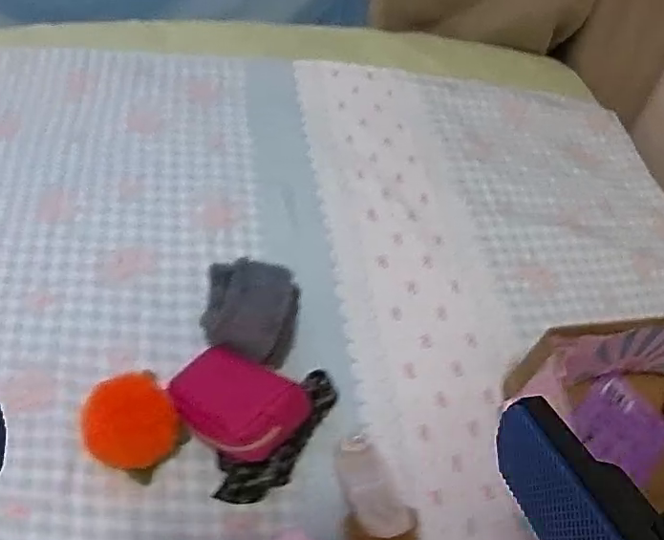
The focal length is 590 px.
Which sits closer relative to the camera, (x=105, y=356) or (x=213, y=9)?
(x=105, y=356)

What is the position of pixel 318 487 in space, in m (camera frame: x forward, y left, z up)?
(0.441, 0.007, -0.171)

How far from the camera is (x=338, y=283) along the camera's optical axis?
0.58m

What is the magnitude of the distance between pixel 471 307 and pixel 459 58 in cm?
50.7

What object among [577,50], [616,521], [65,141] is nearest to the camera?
[616,521]

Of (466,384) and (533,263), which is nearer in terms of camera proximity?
(466,384)

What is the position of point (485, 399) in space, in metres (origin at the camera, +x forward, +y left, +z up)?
(0.527, -0.145, -0.120)

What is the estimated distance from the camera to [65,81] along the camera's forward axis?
0.71 meters

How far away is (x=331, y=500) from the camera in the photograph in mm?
437

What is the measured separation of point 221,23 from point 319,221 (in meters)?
0.45

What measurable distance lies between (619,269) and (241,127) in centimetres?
50.6

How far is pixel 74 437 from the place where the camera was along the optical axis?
1.379ft

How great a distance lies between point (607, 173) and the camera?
2.673ft

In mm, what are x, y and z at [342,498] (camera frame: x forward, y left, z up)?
(440, -12, -179)

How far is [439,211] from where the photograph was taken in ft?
2.22

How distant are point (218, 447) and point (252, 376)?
5.8cm

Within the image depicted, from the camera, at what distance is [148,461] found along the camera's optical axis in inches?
15.48

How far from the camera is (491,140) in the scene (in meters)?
0.80

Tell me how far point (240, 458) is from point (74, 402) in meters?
0.15

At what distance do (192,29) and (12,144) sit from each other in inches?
14.57

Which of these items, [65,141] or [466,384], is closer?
[466,384]

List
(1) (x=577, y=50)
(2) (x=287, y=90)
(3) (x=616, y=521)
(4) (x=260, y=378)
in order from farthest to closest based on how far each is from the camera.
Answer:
(1) (x=577, y=50), (2) (x=287, y=90), (4) (x=260, y=378), (3) (x=616, y=521)

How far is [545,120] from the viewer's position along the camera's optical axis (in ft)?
2.87
